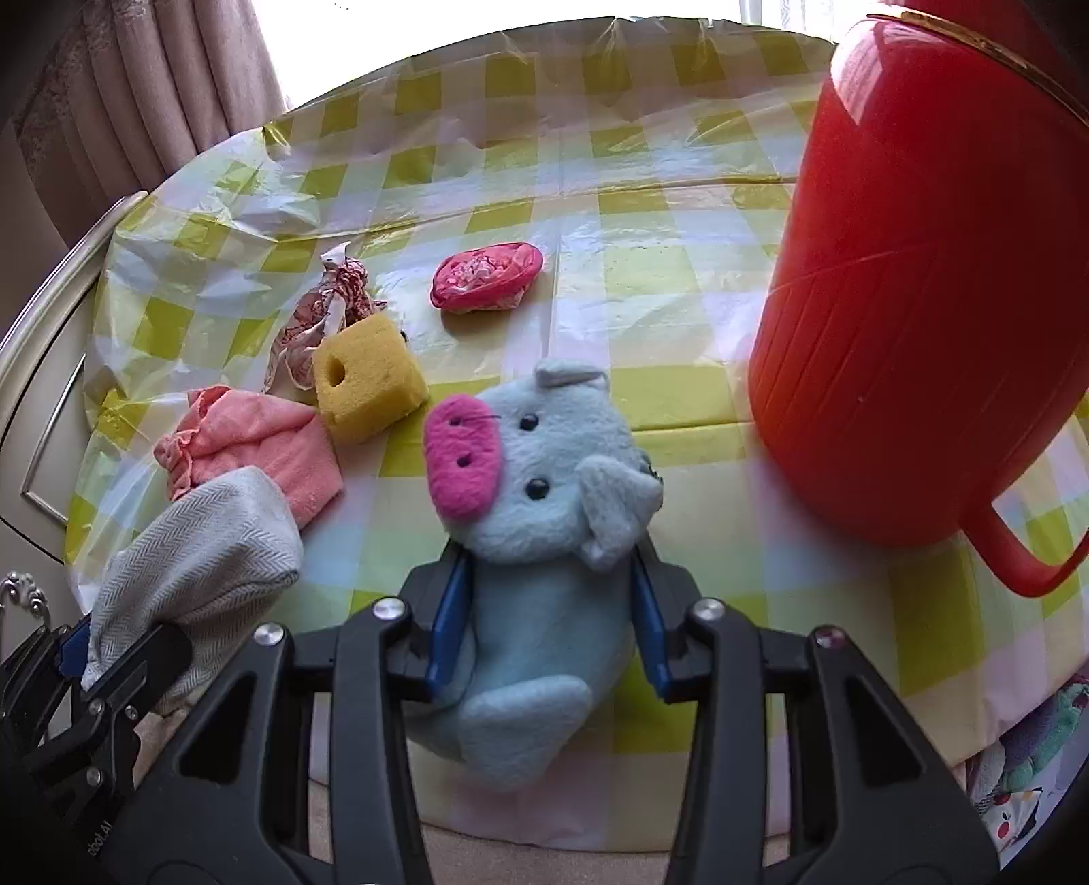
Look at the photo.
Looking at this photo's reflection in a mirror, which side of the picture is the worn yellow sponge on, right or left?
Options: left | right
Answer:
right
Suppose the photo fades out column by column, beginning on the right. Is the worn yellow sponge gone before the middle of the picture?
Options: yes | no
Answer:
no
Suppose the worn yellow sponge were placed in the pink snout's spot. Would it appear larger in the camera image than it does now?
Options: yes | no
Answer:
yes
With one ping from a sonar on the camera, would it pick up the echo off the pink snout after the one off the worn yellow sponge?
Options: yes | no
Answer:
no
